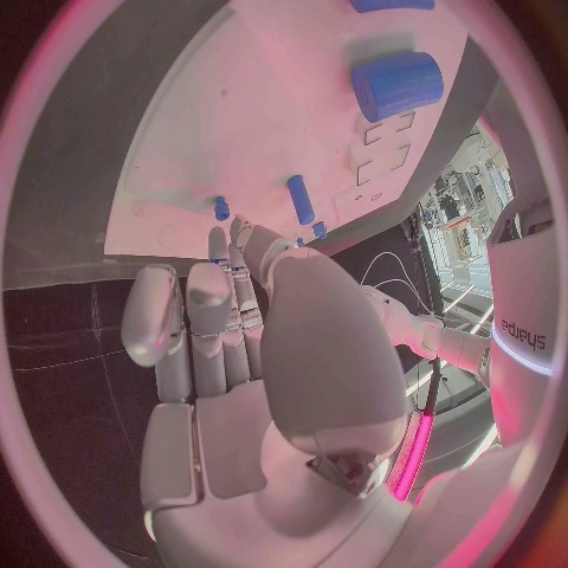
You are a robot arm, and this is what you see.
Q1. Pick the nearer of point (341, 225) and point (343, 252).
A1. Point (341, 225)

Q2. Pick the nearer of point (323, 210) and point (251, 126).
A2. Point (251, 126)

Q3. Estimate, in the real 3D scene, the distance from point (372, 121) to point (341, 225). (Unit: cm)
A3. Around 29.6 cm

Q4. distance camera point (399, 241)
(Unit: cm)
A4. Around 64.3 cm

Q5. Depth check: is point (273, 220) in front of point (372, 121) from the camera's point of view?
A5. Nope

